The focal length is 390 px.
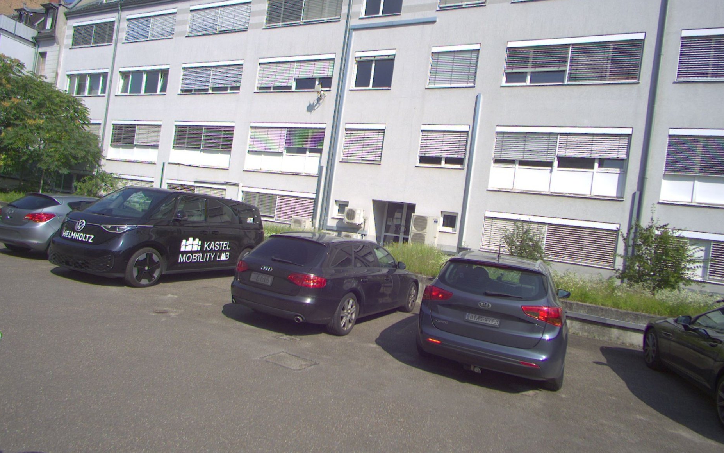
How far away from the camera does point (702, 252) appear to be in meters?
11.8

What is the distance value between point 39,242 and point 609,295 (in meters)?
12.3

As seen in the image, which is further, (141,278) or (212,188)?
(212,188)

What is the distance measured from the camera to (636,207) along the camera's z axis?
12.4m

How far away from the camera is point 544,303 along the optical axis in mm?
4122

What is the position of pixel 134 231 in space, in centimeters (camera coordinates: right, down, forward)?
(-413, 9, 698)

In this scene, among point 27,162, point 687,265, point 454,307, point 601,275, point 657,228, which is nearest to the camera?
point 454,307

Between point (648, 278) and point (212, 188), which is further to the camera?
point (212, 188)

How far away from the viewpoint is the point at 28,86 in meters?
20.6

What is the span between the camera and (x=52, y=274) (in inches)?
282

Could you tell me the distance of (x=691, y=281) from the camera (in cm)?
981

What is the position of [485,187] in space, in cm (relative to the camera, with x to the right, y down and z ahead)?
(460, -140, 1438)

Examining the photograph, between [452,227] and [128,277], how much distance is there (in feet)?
36.7

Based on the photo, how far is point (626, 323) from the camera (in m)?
7.76

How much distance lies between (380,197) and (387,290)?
9.29m

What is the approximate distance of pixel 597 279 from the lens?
10563 millimetres

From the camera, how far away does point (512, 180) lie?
14183 millimetres

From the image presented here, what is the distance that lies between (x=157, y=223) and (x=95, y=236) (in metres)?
1.00

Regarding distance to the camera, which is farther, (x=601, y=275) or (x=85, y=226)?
(x=601, y=275)

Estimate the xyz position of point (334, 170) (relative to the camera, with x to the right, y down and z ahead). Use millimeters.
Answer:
(-1197, -2347, 16904)

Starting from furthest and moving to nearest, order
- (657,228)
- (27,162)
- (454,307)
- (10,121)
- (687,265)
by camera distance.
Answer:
(27,162) > (10,121) > (687,265) > (657,228) > (454,307)

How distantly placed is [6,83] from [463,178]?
2264cm

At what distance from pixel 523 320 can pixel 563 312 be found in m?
0.50
